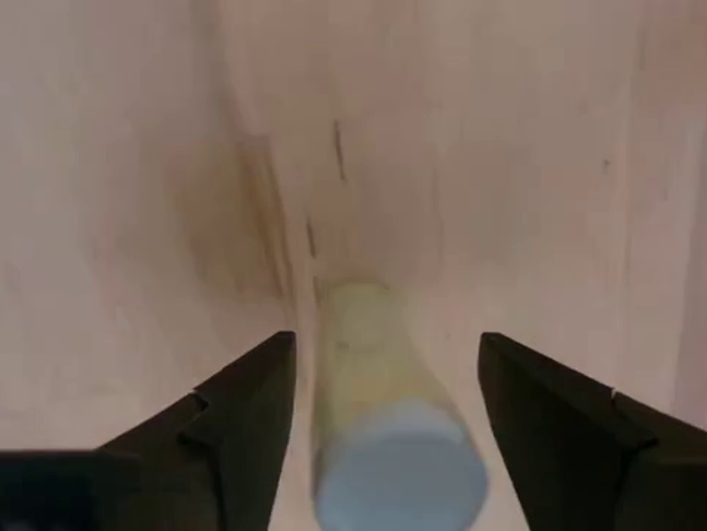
Operator: Does the round white cap at (386, 428) or the spot at pixel (125, 195) sit farther from the camera?
Robot: the spot at pixel (125, 195)
Operator: Tell me the distance between the camera and the spot at pixel (258, 134).
Robot: 109 mm
Operator: Compute the depth of the spot at pixel (561, 229) in camera coordinates.
Robot: 125 mm
Operator: At what distance from the camera does the spot at pixel (591, 157) appear?
Robot: 119 mm
